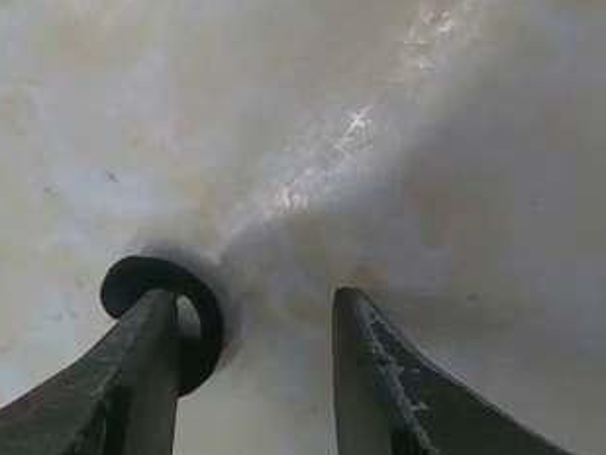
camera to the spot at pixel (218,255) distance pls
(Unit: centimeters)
It's about 16.0 centimeters away.
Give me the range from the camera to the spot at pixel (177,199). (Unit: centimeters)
It's 16.0 centimeters away.
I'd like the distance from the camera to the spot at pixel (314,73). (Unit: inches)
The spot at pixel (314,73) sits about 5.7 inches away.
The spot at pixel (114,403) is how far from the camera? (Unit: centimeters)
The camera is 9.3 centimeters from the spot at pixel (114,403).
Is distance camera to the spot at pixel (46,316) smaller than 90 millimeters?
no
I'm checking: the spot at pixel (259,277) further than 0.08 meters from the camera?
yes
